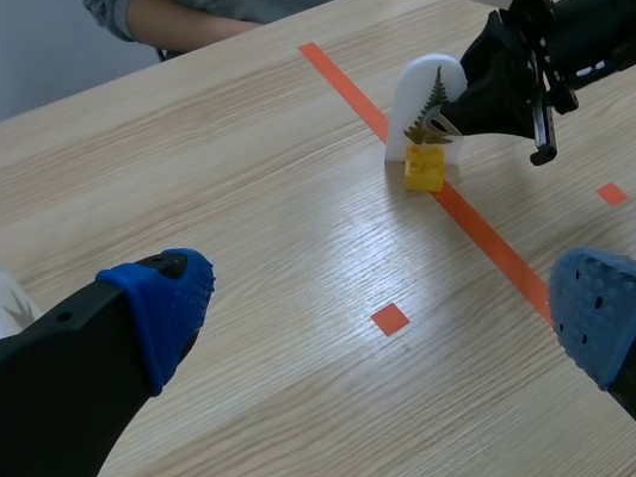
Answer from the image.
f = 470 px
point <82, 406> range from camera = 0.078 m.
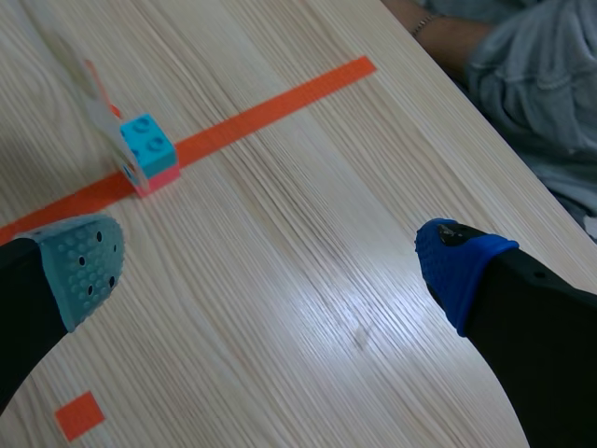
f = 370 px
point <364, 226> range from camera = 0.283 m.
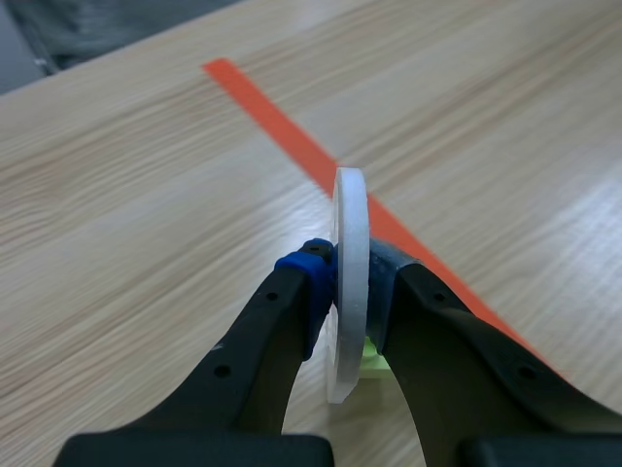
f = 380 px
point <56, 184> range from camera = 0.229 m.
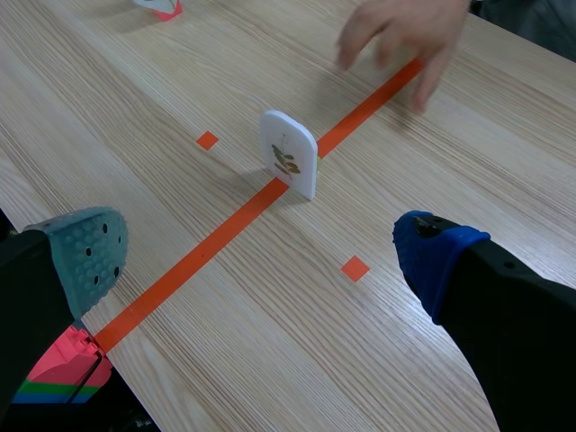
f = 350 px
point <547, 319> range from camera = 0.064 m.
